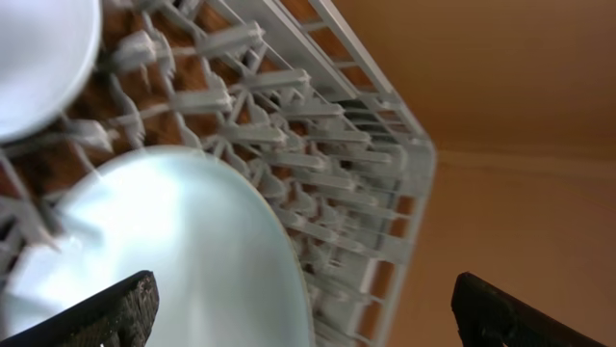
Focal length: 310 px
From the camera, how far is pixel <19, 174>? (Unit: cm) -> Seen from the camera, pixel <19, 174> lies at a depth of 19.0 cm.
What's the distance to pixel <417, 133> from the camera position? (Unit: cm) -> The z-distance from the camera to pixel <417, 133> is 40.1 cm.
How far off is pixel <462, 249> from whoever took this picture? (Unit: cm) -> In this image, the depth of pixel <462, 249> is roughly 50.2 cm.
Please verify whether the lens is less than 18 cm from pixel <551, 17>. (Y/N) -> N
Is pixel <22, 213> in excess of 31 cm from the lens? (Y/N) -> N
